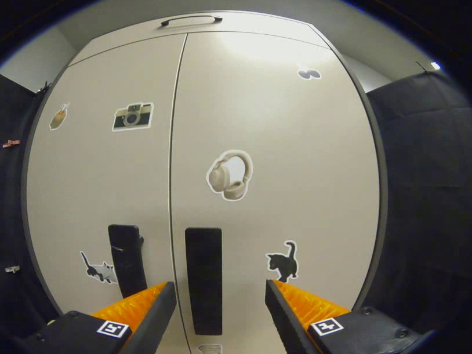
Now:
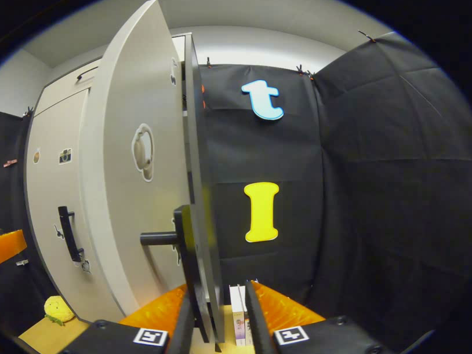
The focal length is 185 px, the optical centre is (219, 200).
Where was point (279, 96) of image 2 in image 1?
hidden
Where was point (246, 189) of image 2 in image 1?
hidden
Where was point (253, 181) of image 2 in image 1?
hidden
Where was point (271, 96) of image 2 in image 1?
hidden
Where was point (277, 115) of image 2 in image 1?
hidden
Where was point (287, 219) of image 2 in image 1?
hidden
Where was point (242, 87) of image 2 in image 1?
hidden
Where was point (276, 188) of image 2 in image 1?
hidden
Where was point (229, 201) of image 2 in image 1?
hidden
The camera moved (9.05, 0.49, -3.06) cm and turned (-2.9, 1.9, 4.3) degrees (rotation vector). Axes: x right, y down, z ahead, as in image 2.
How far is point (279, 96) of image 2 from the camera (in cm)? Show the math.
Match in image 1: hidden, so can't triangulate
Depth by eye: about 27.0 cm
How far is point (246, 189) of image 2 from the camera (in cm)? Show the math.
Match in image 1: hidden, so can't triangulate
Depth by eye: about 28.1 cm
